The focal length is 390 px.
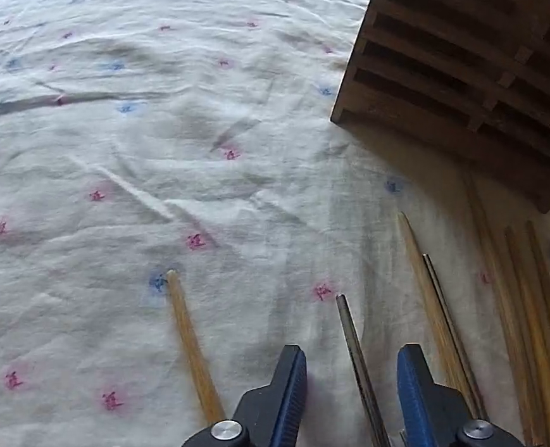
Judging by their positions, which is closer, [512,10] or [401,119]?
[512,10]

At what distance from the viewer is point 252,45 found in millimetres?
247

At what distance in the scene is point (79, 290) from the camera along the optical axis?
138 millimetres

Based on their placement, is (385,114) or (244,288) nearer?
(244,288)

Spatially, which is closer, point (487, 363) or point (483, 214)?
point (487, 363)

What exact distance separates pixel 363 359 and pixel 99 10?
308mm

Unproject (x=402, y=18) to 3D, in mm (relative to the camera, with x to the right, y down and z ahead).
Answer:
(54, -96, 157)

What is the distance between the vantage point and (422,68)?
0.176 m

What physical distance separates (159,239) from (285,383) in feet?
0.273

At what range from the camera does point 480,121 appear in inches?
7.17

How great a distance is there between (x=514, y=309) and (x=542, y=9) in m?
0.141

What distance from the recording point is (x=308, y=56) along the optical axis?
0.817ft

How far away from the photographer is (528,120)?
171mm

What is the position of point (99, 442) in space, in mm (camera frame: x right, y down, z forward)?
(-63, 71, 109)

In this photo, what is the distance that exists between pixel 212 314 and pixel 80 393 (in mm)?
58

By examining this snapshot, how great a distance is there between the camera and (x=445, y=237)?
179mm

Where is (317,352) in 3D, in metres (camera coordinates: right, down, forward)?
(0.015, 0.047, 0.139)

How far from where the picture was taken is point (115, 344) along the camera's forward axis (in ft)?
0.425

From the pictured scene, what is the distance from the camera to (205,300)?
14.5cm

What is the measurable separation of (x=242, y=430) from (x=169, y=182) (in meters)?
0.121

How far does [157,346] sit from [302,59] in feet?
0.648
